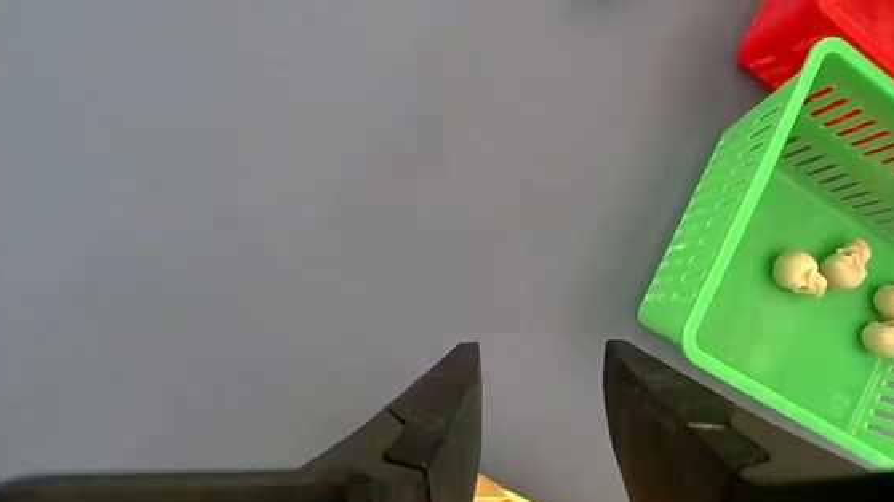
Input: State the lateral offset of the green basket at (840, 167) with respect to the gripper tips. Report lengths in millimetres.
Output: Right: 129 mm.
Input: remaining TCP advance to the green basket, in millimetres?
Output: Approx. 114 mm.
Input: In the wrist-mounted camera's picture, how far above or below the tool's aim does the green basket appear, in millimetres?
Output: Up: 29 mm.
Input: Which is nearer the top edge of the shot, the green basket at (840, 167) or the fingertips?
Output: The green basket at (840, 167).
